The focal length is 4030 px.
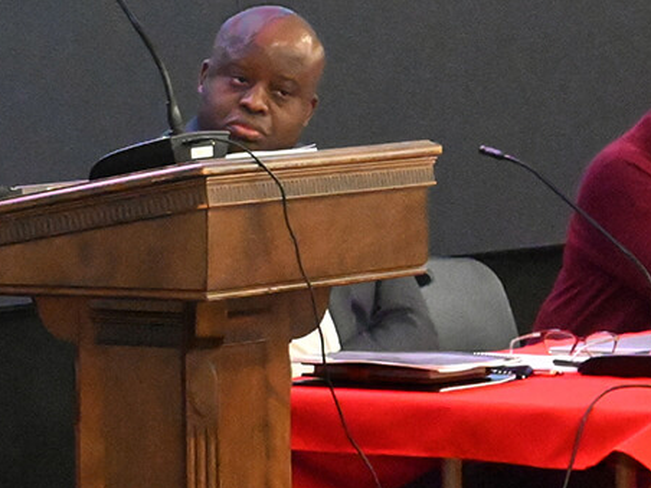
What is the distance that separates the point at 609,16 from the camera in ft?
35.7

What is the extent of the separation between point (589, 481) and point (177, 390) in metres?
1.31

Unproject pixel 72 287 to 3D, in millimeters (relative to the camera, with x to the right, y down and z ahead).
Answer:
(-291, 50, 4640)

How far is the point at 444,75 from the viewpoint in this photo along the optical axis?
33.1ft

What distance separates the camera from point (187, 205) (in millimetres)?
4381

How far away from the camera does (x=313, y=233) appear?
4587mm

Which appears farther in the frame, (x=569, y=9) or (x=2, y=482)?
(x=569, y=9)

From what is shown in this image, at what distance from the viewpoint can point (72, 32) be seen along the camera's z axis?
859cm

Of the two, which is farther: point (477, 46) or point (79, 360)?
point (477, 46)

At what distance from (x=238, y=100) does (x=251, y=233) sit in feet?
9.12

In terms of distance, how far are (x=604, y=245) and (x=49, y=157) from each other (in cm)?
138

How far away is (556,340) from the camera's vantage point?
7.07 meters

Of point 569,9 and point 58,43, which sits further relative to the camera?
point 569,9

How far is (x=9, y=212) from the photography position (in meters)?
4.72

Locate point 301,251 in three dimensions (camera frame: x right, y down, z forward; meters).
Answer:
(-0.03, 0.01, 4.57)

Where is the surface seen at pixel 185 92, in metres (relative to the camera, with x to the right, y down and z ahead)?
(-0.31, -0.34, 8.94)

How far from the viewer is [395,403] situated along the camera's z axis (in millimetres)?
5580

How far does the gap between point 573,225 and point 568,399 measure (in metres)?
2.49

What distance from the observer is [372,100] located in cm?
972

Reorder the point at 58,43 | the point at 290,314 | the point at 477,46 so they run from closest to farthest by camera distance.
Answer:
the point at 290,314 → the point at 58,43 → the point at 477,46

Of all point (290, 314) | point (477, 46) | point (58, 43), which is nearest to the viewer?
point (290, 314)

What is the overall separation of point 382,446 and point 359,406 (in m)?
0.08

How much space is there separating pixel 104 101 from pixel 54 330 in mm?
3792
